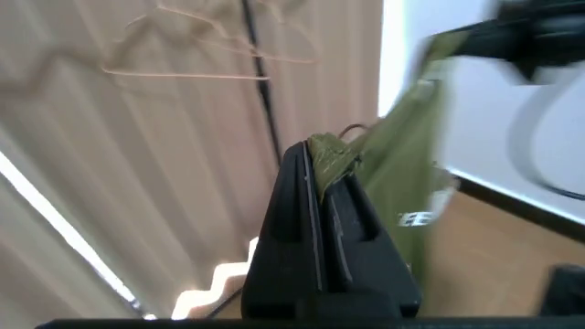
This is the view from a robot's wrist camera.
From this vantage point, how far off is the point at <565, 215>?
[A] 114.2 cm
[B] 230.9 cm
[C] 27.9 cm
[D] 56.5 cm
[A] 114.2 cm

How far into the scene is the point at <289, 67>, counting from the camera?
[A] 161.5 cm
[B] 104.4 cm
[B] 104.4 cm

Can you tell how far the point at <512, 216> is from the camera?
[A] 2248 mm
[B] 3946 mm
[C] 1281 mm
[C] 1281 mm

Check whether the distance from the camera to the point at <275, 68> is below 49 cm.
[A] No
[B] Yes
[A] No

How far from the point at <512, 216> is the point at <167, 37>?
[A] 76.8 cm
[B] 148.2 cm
[B] 148.2 cm

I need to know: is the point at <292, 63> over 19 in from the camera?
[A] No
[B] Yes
[B] Yes

